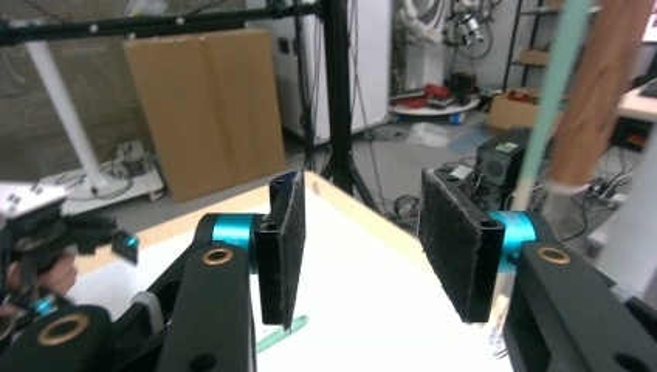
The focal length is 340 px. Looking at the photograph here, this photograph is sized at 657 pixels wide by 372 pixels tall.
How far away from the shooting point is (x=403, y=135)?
269.8cm

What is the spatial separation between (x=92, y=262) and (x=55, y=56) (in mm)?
2102

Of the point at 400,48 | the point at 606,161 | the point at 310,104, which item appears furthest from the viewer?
the point at 400,48

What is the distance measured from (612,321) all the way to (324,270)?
1.693ft

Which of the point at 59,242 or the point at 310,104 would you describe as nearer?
the point at 59,242

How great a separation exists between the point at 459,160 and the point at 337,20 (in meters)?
1.358

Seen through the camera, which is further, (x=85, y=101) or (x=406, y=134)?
(x=406, y=134)

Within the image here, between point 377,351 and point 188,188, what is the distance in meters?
1.814

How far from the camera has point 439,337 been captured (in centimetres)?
43.1

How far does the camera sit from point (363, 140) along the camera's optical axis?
2.656m

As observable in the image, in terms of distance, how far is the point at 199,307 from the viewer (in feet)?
0.181

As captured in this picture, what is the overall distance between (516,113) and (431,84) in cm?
79.3

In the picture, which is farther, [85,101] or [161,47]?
[85,101]

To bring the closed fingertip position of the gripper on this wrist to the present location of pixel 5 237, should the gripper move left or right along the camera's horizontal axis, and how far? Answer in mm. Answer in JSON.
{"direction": "left", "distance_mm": 340}

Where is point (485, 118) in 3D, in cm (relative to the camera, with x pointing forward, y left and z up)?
(289.5, -134.9, 57.3)

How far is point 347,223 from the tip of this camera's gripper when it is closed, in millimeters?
548

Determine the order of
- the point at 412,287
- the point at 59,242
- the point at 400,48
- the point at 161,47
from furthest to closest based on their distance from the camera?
the point at 400,48 → the point at 161,47 → the point at 412,287 → the point at 59,242

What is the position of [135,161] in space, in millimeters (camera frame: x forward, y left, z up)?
(2115, 1222, 145)

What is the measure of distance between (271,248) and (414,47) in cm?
315.7

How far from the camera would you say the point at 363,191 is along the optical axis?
5.427 feet

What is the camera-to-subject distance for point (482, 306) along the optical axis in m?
0.081

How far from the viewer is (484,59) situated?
3.081 m

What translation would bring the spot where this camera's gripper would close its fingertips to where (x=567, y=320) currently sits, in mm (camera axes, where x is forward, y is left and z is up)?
(-60, -28, -15)

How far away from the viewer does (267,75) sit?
1.969 meters

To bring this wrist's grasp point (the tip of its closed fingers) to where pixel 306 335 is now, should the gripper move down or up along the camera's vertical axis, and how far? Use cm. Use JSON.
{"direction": "down", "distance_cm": 19.4}

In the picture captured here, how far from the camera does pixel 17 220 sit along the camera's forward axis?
13.52 inches

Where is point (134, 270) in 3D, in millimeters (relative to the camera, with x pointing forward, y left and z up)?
(581, 339, -149)
